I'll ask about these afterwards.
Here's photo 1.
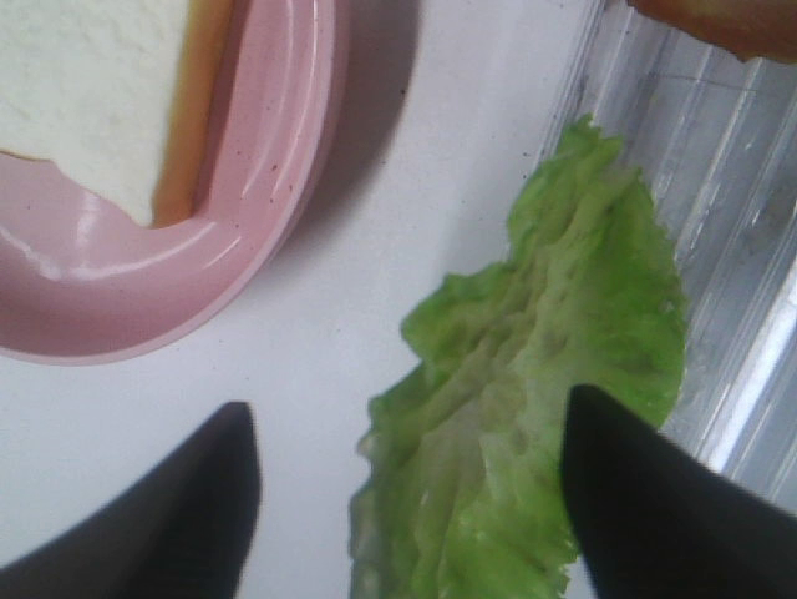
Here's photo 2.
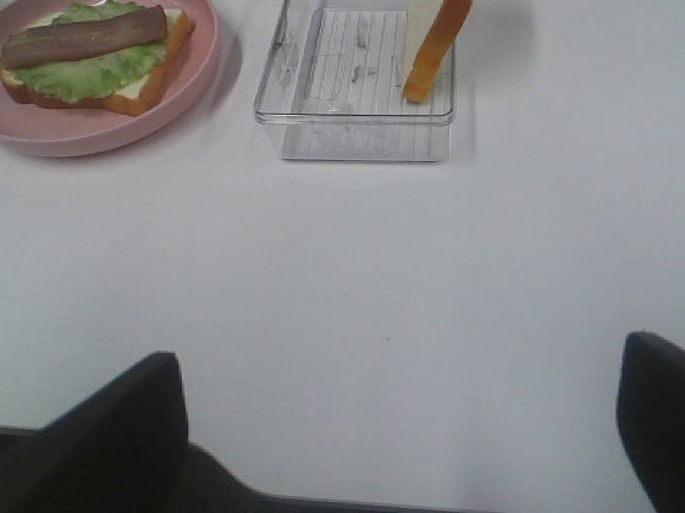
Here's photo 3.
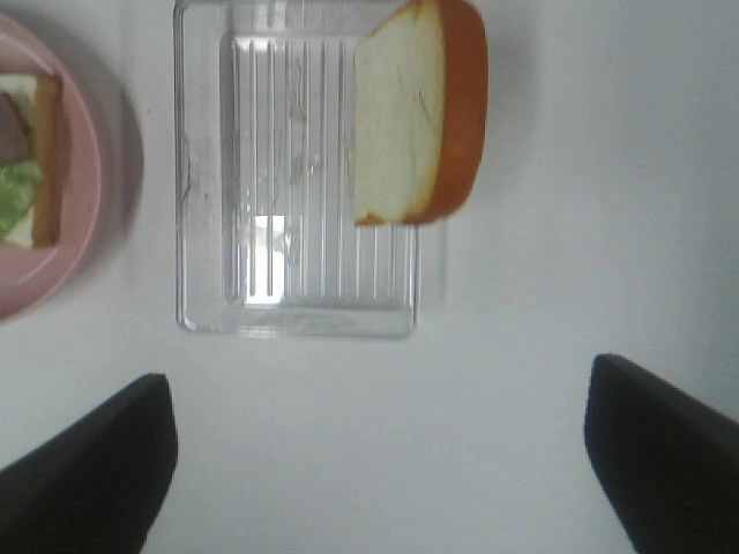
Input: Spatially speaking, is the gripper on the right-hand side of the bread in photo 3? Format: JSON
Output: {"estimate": false}
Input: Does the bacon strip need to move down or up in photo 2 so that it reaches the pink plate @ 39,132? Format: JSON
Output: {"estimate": "down"}
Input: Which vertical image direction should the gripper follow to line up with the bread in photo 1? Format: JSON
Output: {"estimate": "up"}
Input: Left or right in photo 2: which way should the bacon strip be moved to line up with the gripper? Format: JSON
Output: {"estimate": "right"}
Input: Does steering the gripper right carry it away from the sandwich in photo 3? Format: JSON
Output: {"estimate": true}
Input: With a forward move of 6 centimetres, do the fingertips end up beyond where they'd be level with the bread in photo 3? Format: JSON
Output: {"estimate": false}
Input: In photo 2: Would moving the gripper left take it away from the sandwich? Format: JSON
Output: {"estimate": false}
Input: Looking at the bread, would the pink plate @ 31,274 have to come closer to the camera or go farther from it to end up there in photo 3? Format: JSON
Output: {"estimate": "closer"}
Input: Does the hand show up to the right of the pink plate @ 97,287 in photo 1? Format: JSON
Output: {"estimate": true}
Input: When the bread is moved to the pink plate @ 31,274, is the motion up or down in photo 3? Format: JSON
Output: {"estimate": "down"}
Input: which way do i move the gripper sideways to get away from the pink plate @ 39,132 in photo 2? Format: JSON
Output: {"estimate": "right"}
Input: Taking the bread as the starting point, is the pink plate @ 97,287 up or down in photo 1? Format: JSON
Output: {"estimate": "down"}
